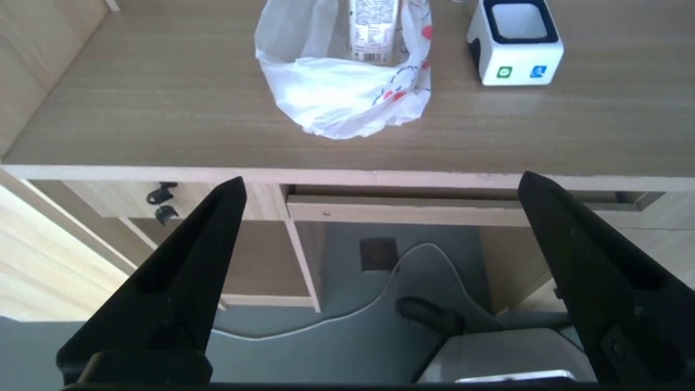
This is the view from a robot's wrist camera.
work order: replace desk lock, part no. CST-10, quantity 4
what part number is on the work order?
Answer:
CST-10
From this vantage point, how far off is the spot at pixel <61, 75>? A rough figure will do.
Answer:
~498 mm
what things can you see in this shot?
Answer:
a wooden desk with a white plastic bag holding a container, a small white and black device, drawers, a pale cable on the floor and two black gripper fingers.
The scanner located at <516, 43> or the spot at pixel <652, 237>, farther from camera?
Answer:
the spot at pixel <652, 237>
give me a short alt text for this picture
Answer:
a robot gripper's view looking down at a wooden desk with a plastic bag and a small payment-style device on it.
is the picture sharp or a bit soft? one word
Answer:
soft
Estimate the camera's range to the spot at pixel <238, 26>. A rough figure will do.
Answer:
~569 mm
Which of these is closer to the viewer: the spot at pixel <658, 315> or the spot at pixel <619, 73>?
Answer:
the spot at pixel <658, 315>
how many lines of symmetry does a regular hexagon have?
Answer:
a regular hexagon has six lines of symmetry.
